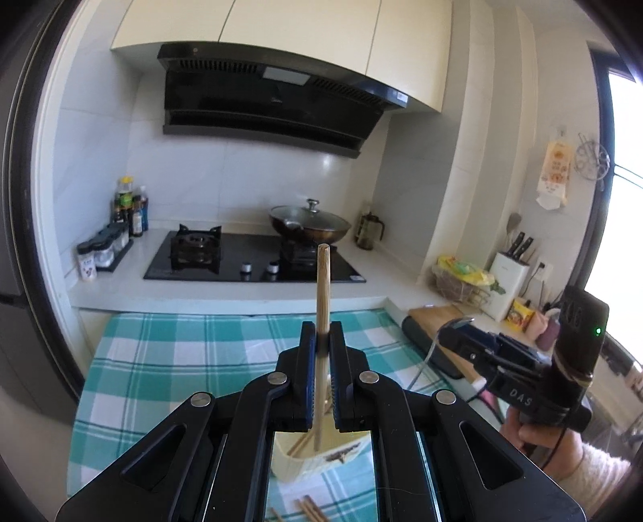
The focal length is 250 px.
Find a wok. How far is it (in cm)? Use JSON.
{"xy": [297, 223], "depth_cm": 79.4}
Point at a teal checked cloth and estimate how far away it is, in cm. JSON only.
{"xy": [152, 359], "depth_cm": 43.4}
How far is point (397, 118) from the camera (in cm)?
106.8
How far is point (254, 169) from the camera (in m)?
1.036
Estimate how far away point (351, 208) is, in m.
1.287
